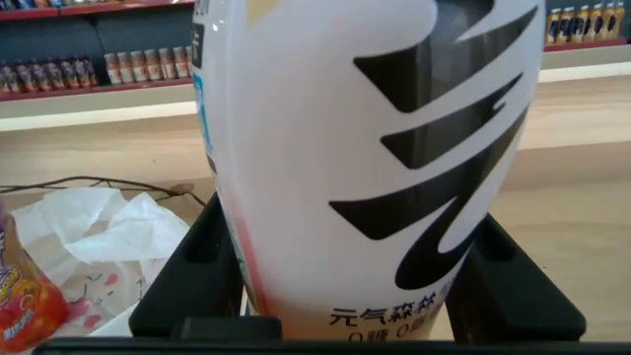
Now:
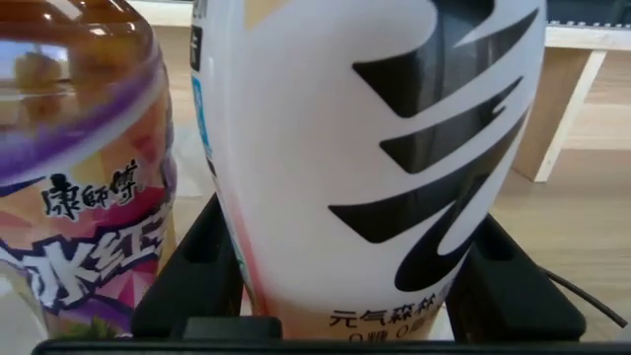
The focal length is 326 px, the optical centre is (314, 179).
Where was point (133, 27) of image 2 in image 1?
out of view
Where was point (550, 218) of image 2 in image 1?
hidden
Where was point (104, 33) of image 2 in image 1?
out of view
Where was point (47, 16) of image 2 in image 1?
out of view
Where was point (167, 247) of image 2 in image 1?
[0, 254]
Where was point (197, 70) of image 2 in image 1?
on the gripper
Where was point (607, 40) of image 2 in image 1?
hidden
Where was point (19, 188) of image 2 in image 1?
out of view
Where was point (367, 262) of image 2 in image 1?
moved
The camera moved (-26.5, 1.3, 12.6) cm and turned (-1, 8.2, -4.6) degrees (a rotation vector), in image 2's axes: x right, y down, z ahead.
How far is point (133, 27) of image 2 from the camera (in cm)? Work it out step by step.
Same point in image 1: out of view, so can't triangulate
Depth ~ 8.7 cm
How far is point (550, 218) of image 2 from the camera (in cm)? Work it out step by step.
Same point in image 1: hidden, so can't triangulate
Depth ~ 34.0 cm
